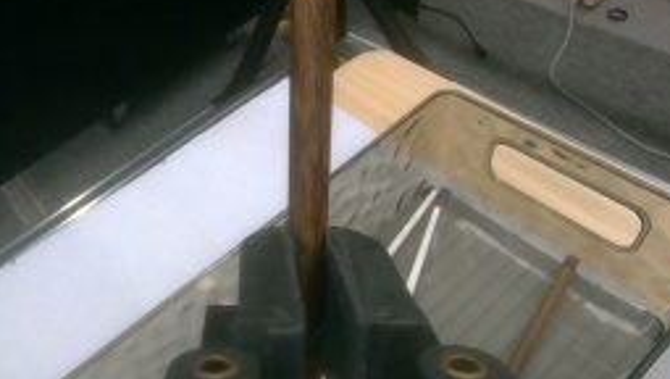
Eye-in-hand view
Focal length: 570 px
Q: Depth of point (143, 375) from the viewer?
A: 10.1 inches.
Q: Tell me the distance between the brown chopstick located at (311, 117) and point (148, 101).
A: 57.6 inches.
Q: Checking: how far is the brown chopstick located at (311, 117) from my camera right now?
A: 3.4 inches.
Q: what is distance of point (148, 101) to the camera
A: 57.1 inches.
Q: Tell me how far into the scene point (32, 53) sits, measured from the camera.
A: 44.1 inches.
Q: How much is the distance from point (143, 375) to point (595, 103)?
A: 54.7 inches.
